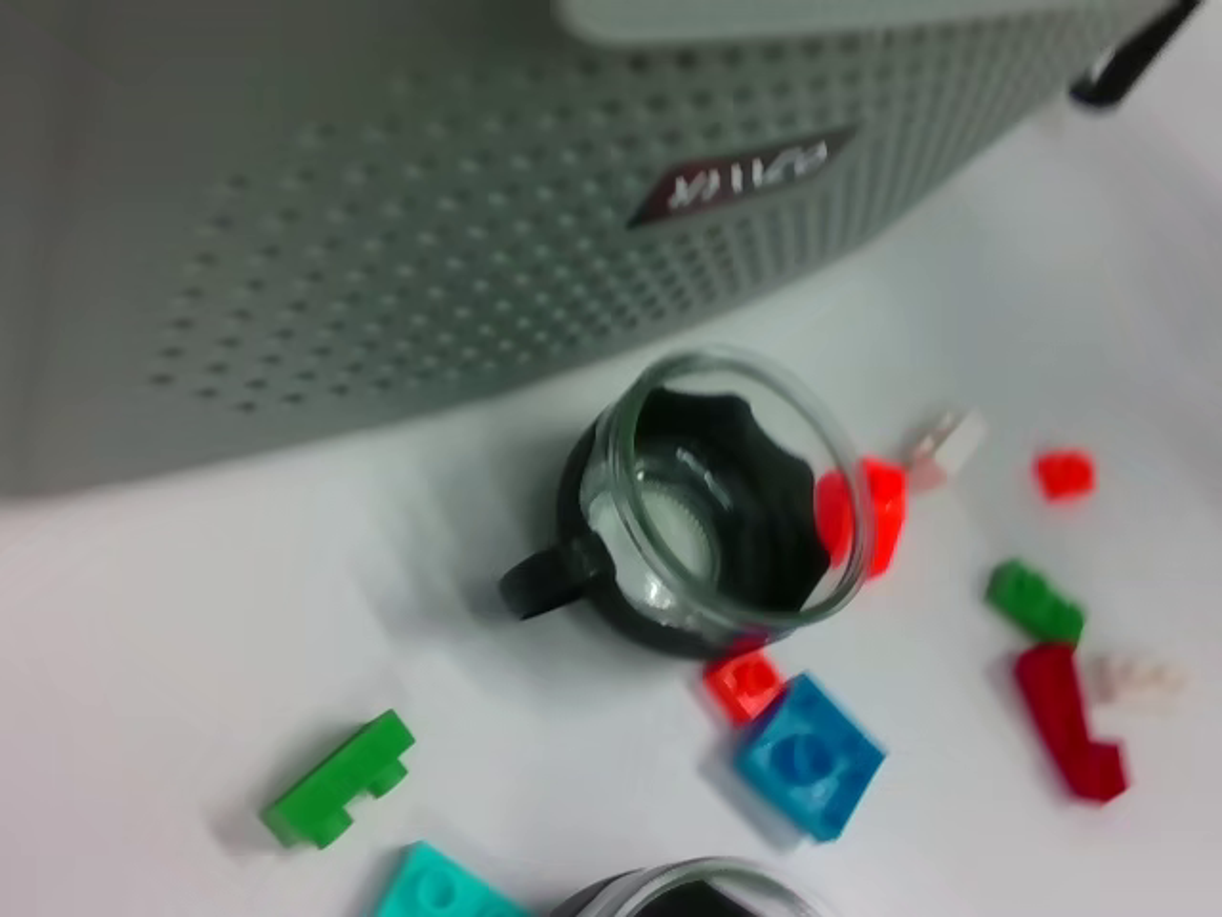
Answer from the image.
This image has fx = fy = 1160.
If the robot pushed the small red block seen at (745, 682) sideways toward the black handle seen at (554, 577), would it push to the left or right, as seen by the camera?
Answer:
left
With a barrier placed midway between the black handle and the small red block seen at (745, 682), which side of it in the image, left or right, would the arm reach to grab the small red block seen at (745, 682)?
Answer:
right
